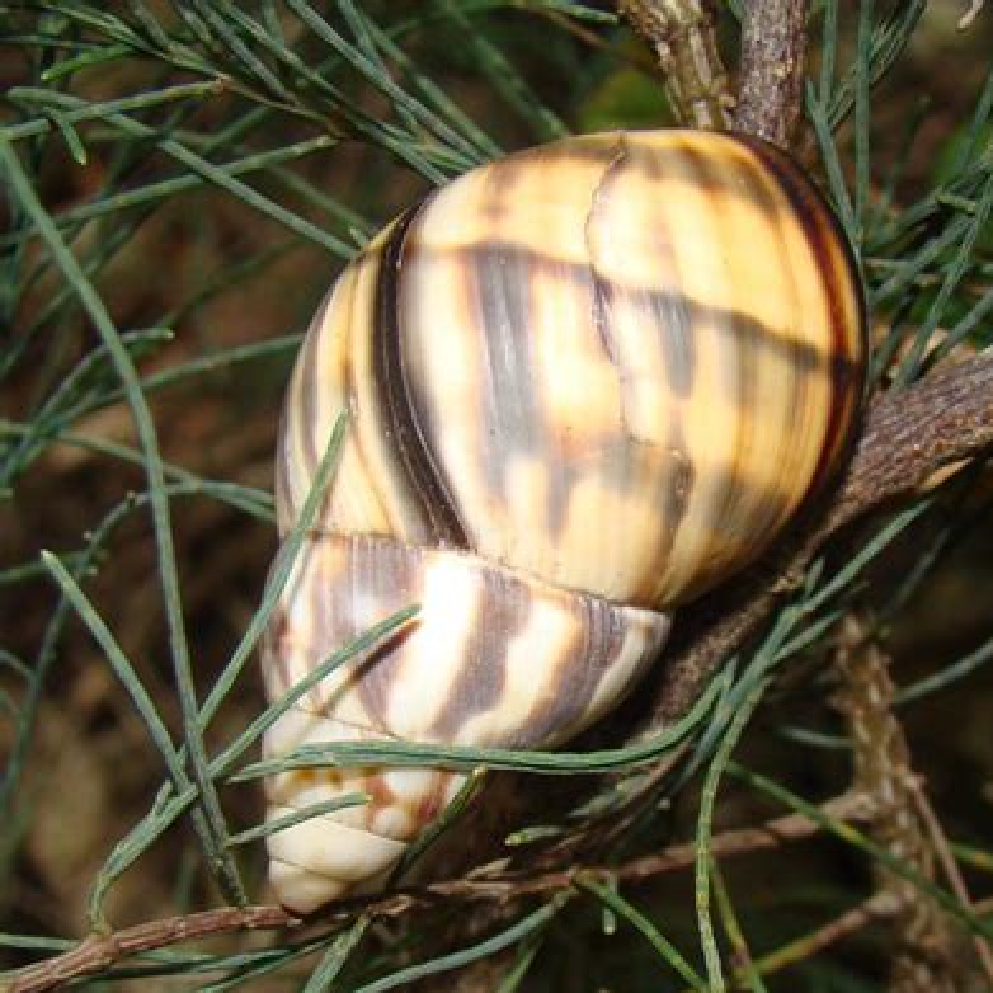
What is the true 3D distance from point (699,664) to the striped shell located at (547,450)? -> 2.2 cm
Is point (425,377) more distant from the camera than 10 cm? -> yes
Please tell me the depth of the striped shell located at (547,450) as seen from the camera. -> 14.3 cm
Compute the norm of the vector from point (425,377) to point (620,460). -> 1.2 cm
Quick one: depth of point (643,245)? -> 14.3 cm
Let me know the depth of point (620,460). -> 14.3 cm
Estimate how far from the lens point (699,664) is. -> 15.8 cm
